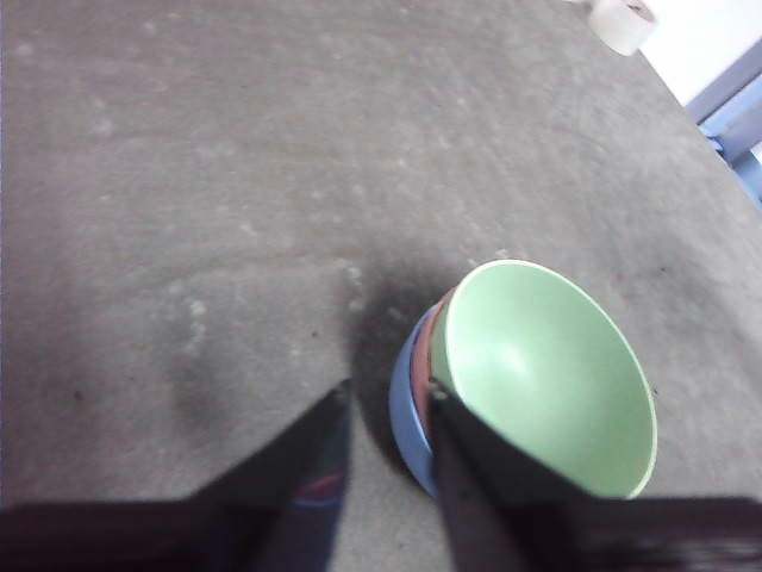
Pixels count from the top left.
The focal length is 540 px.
Depth reading at the green bowl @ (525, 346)?
Options: 20 cm | 39 cm
=> 39 cm
In which lateral direction, left or right, does the green bowl sit relative to the gripper?
Options: right | left
=> right
